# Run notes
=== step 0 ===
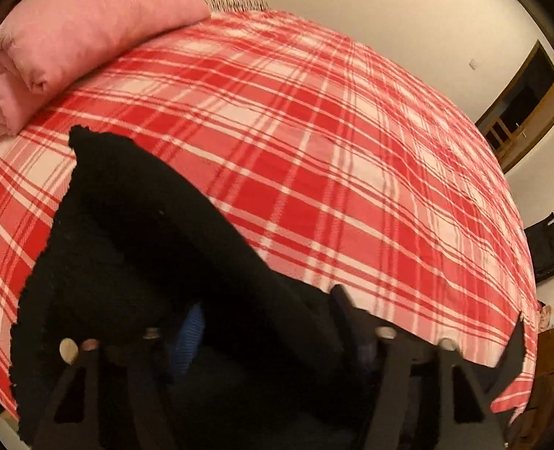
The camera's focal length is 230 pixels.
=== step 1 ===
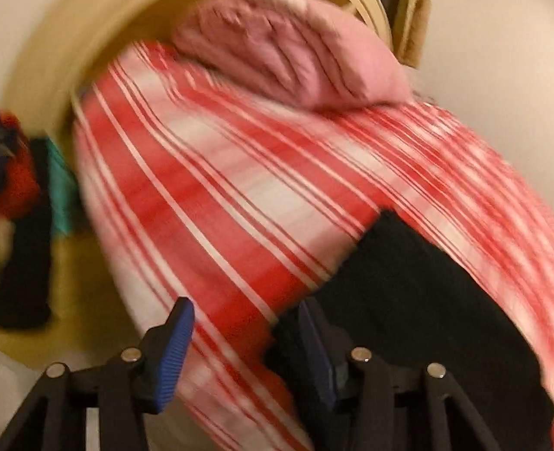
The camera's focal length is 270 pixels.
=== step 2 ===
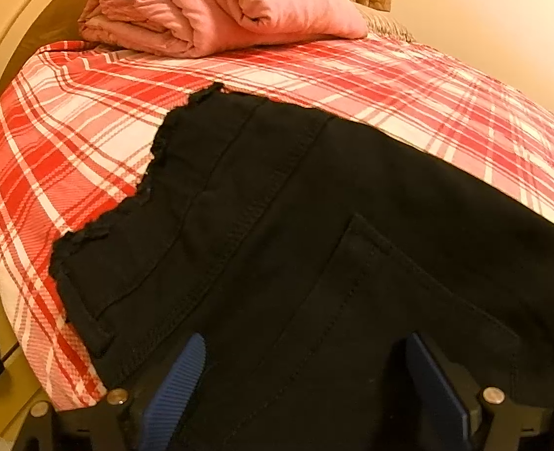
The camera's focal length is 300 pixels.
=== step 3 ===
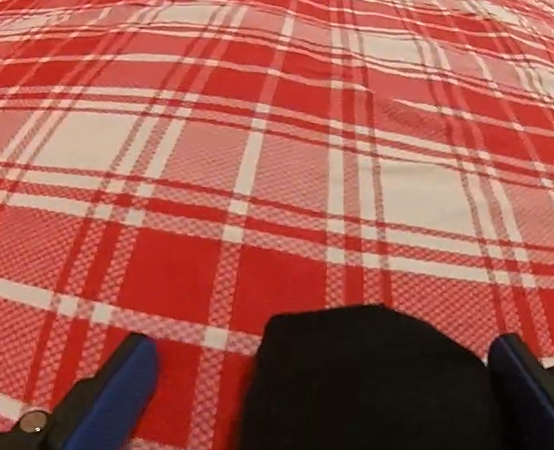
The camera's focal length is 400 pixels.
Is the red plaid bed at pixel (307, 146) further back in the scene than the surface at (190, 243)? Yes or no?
yes

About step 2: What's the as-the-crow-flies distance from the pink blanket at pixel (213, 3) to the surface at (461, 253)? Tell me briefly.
Straight line: 438 millimetres.

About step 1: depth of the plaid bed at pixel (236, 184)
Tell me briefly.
263 millimetres.

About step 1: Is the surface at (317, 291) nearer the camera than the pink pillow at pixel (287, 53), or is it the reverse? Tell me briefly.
The surface at (317, 291), I think.

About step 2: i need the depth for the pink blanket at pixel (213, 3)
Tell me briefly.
Approximately 339 millimetres.

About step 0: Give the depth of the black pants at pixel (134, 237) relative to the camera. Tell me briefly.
That's 109 millimetres.

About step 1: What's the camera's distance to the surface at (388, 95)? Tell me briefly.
Approximately 512 millimetres.

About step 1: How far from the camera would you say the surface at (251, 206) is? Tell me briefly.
Approximately 247 millimetres.

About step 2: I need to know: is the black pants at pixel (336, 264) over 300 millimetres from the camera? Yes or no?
no

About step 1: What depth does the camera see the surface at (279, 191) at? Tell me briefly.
The depth is 264 millimetres.

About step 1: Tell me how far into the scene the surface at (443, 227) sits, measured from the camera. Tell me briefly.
I'd estimate 294 millimetres.

